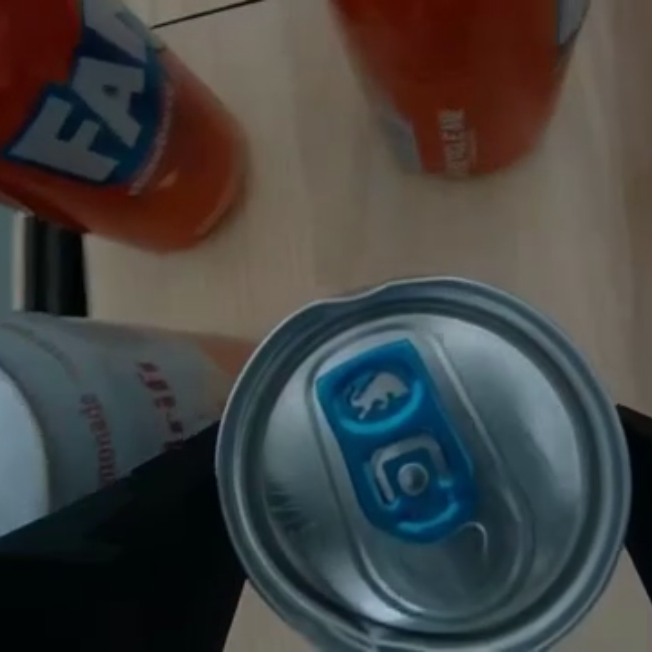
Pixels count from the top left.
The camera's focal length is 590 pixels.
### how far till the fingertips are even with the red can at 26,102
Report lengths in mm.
28 mm

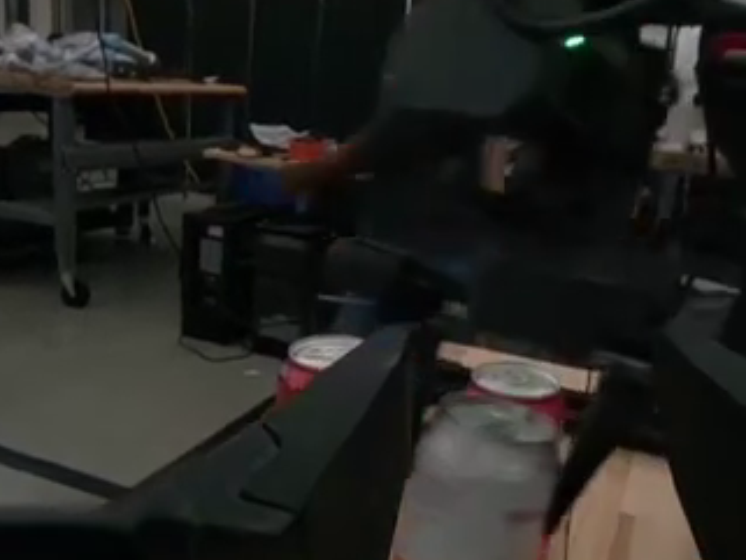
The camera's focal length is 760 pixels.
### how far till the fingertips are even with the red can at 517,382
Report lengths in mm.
286 mm

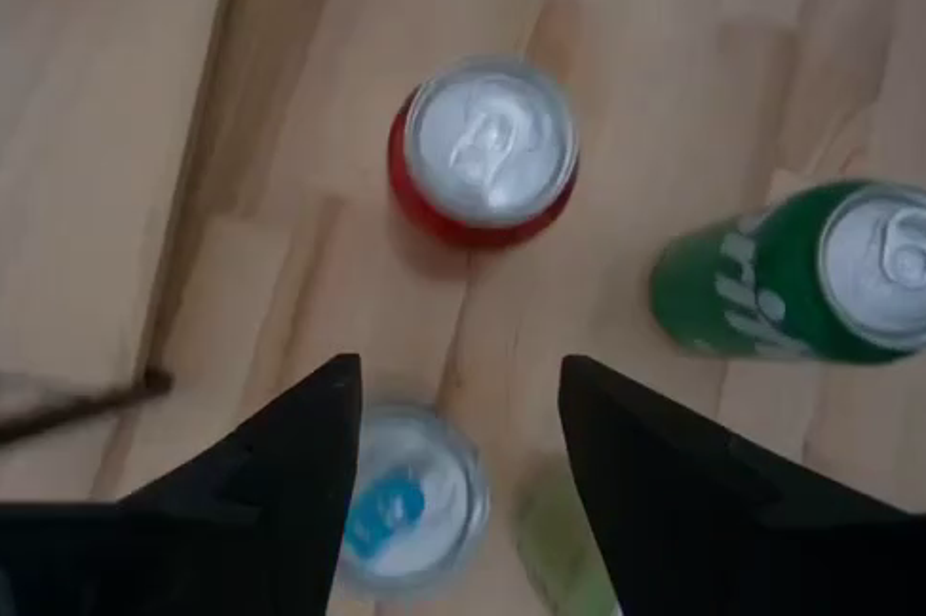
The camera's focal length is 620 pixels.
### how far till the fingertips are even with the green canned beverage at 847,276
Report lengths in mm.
82 mm

